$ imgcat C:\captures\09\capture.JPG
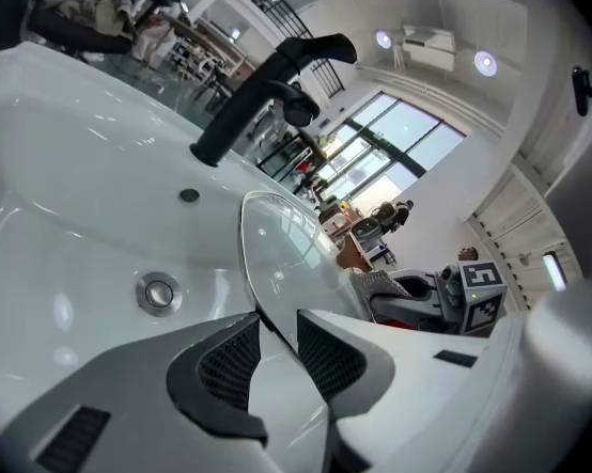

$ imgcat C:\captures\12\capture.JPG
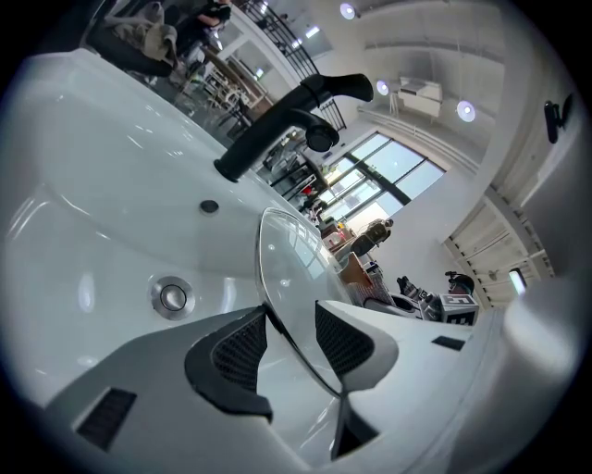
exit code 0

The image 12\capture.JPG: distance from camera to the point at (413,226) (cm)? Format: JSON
{"result_cm": 278.7}
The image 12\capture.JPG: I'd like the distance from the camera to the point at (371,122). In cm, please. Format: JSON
{"result_cm": 430.7}
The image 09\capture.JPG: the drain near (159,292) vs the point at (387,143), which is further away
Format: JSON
{"result": "point at (387,143)"}
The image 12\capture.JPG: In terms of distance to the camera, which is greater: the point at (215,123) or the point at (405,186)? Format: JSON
{"result": "point at (405,186)"}
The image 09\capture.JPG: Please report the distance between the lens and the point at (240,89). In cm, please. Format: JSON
{"result_cm": 12.4}
